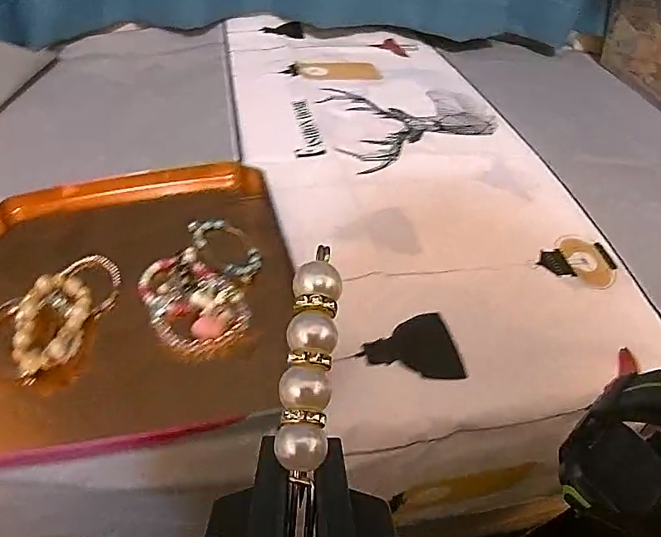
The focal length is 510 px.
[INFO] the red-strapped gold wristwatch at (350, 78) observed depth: Not in frame
